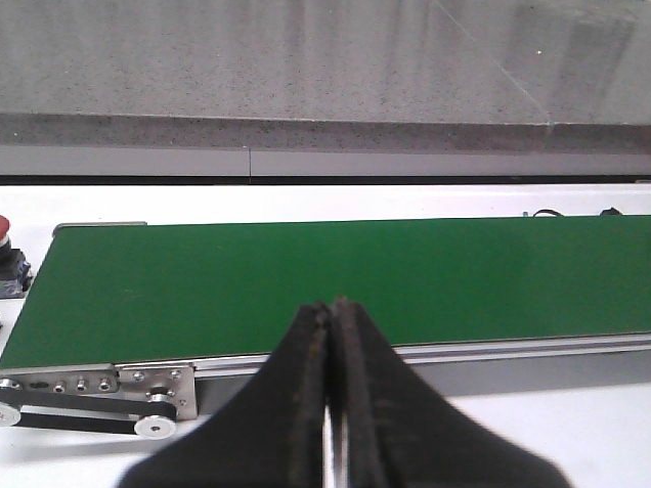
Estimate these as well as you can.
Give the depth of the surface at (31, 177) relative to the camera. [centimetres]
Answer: 60.5 centimetres
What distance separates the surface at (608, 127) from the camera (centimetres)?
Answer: 62.6 centimetres
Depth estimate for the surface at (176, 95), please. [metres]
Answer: 0.600 metres
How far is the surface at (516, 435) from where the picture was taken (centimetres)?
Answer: 40.4 centimetres
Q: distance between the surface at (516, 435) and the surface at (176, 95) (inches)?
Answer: 19.9 inches
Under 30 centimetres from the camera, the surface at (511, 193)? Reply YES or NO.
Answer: NO
